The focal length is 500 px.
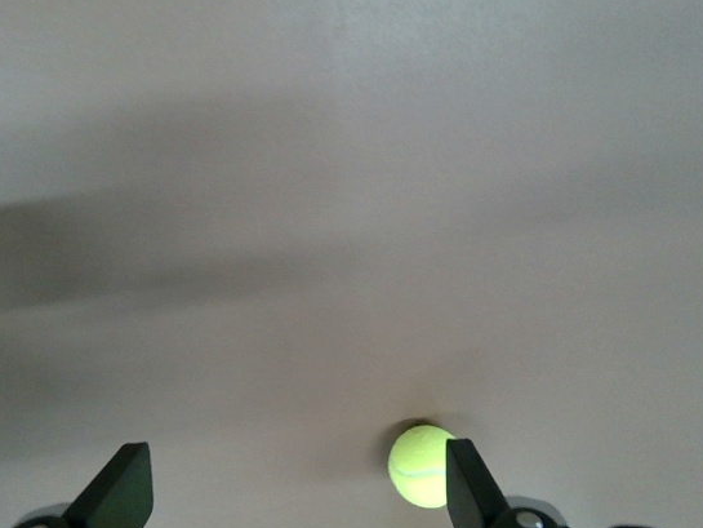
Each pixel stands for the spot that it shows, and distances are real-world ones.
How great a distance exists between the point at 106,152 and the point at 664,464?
59.0 cm

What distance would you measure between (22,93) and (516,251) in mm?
374

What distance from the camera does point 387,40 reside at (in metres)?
0.34

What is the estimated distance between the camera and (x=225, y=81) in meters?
0.33

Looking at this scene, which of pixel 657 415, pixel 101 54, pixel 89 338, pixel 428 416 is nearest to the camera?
pixel 101 54

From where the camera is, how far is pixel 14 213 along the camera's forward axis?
1.139 ft

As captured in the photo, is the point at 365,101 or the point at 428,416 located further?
the point at 428,416

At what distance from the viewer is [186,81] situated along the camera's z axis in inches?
12.97

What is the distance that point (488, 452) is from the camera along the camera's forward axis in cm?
48.2

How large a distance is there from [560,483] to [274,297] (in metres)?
0.35

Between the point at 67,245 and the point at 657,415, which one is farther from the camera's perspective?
the point at 657,415

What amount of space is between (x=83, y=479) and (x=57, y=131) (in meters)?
0.31

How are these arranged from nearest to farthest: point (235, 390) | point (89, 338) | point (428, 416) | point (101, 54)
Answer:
1. point (101, 54)
2. point (89, 338)
3. point (235, 390)
4. point (428, 416)

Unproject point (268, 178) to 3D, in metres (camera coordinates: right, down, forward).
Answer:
(-0.060, -0.062, 0.360)

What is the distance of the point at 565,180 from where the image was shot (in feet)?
1.27

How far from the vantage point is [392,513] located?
498mm

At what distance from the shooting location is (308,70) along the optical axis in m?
0.34

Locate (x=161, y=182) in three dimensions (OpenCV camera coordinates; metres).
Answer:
(-0.136, -0.058, 0.352)

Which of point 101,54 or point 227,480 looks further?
point 227,480

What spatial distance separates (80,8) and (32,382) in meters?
0.29

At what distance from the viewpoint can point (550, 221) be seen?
1.308 ft

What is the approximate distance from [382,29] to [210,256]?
0.20 m

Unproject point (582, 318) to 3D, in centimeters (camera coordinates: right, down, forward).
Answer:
(19.9, 4.7, 43.6)
